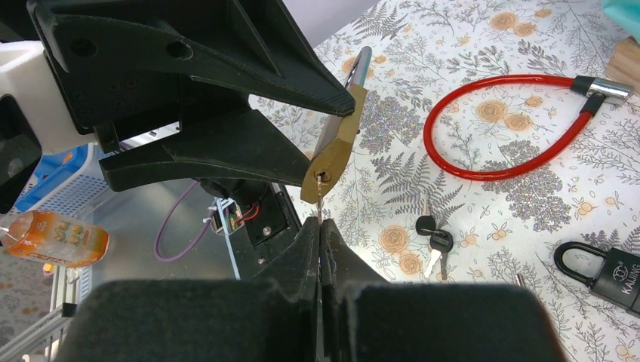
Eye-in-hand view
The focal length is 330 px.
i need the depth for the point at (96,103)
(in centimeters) 15.2 centimeters.
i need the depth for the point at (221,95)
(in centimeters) 20.5 centimeters.
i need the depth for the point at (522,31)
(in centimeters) 51.4 centimeters.
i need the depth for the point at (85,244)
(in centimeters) 66.1 centimeters.
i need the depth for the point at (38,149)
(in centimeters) 15.9 centimeters.
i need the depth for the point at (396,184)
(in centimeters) 49.0 centimeters.
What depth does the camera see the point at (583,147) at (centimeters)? 40.5 centimeters.
